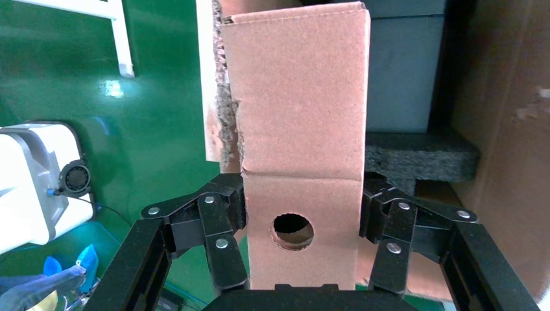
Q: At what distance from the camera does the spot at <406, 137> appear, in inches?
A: approximately 17.6 in
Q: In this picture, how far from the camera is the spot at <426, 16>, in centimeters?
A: approximately 40.0 cm
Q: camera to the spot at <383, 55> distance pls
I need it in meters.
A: approximately 0.439 m
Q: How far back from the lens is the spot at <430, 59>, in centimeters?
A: approximately 42.4 cm
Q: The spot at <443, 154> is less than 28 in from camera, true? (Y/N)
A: Y
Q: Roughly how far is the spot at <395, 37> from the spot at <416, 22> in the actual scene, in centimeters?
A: approximately 3.4 cm
